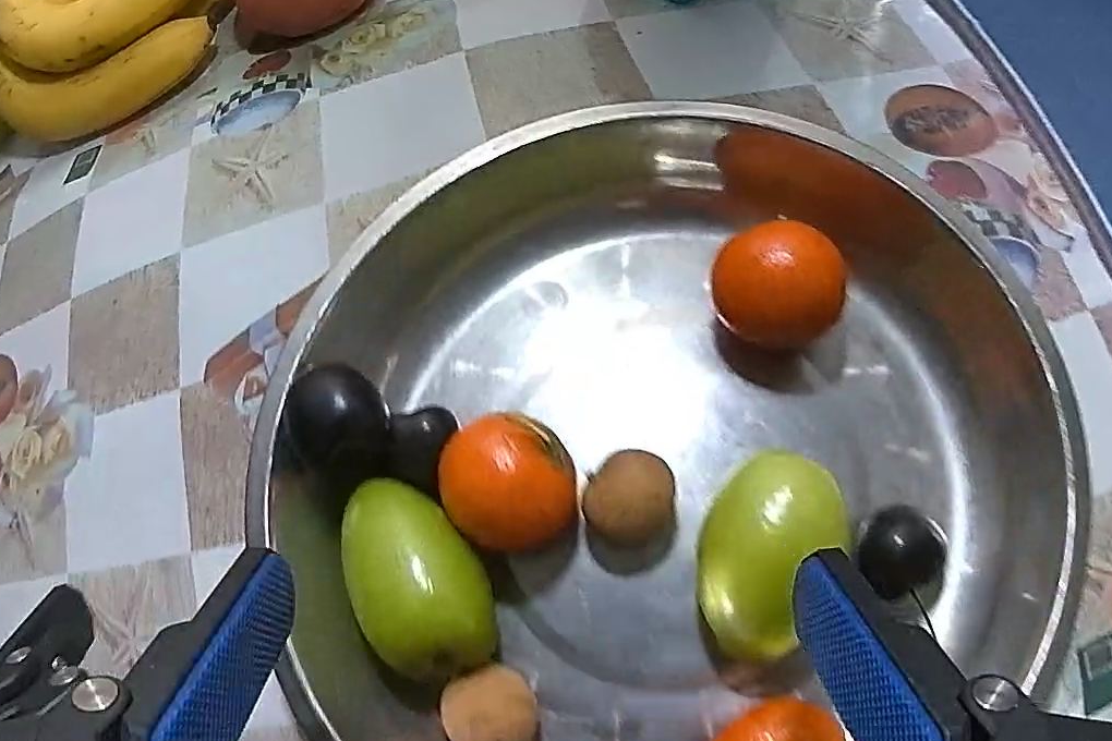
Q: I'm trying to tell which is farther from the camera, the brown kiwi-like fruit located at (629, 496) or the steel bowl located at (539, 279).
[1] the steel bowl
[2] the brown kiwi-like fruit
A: 1
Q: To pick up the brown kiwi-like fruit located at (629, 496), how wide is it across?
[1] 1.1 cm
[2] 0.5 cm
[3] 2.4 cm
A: 3
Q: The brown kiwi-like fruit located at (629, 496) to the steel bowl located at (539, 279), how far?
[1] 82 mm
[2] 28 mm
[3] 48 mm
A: 1
